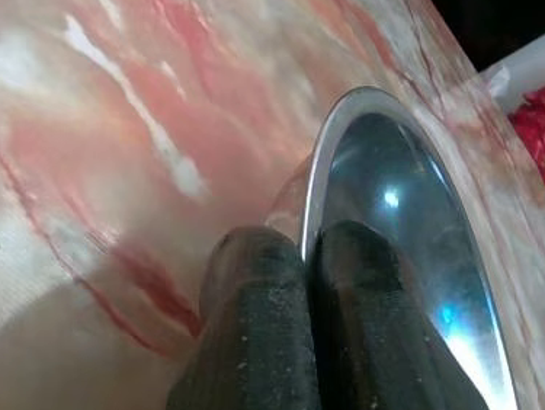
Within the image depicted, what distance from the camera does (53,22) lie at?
7.43 inches

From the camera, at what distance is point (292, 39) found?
0.341 metres

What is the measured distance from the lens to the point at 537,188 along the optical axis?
30.42 inches

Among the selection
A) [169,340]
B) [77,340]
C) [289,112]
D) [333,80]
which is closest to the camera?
[77,340]

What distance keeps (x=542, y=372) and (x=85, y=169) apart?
0.395 m

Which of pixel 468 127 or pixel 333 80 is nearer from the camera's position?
pixel 333 80

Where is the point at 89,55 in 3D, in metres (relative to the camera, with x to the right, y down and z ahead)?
(-0.061, -0.050, 0.195)

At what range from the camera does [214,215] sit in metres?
0.208

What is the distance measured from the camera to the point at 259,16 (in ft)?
1.046

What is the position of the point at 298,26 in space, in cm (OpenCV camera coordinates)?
(1.6, -10.8, 35.9)

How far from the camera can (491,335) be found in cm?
23.6

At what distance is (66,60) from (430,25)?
0.598 meters

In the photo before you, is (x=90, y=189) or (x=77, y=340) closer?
(x=77, y=340)

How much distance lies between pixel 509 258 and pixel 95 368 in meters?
0.442

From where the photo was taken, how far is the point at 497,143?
2.318 ft

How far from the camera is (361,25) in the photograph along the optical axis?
468mm

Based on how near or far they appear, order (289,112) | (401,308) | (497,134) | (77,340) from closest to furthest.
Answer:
(401,308) → (77,340) → (289,112) → (497,134)

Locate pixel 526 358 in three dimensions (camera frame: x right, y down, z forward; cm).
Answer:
(18.3, 11.1, 42.1)

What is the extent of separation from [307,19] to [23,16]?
0.754 ft

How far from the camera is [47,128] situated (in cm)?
16.6

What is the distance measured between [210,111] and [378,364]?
0.185m

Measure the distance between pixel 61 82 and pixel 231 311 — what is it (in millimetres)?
136

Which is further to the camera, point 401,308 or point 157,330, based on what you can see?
point 157,330
